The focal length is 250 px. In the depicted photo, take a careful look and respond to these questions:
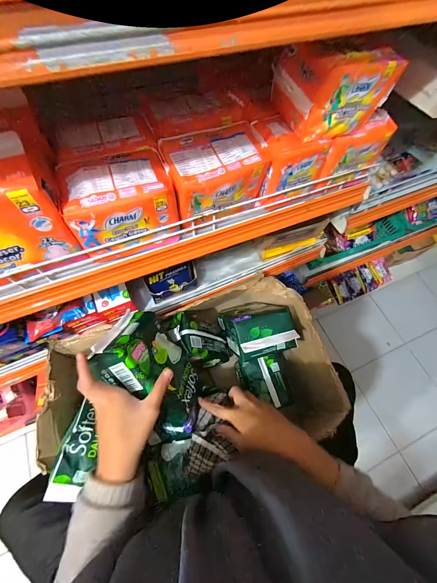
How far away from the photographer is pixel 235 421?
37.6 cm

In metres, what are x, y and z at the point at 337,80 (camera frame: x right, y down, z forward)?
(0.130, -0.230, 0.270)

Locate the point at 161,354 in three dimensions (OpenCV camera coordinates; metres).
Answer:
(-0.089, 0.098, 0.385)

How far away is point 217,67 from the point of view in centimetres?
37.1

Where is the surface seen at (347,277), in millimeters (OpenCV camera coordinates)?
(537, -59, 1030)

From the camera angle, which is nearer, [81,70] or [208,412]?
[81,70]

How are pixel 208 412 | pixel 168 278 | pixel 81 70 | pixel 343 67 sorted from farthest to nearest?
pixel 168 278, pixel 208 412, pixel 343 67, pixel 81 70

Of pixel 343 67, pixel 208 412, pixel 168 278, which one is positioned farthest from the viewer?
pixel 168 278

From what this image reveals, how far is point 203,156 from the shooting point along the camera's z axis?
31.0 centimetres

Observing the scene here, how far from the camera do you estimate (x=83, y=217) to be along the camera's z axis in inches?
10.60

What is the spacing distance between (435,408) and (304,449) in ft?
3.50

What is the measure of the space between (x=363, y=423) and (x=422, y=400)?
0.28 metres

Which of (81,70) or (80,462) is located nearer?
(81,70)

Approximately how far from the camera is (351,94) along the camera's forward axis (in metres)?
0.28

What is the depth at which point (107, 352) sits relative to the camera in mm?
330

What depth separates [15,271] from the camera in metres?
0.30

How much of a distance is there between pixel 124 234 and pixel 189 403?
0.27m

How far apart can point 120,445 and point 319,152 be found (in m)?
0.46

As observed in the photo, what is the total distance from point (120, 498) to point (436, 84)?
628 millimetres

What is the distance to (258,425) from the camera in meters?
0.36

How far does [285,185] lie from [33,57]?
0.30m

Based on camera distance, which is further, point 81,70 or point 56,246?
point 56,246

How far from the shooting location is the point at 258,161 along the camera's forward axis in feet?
1.02
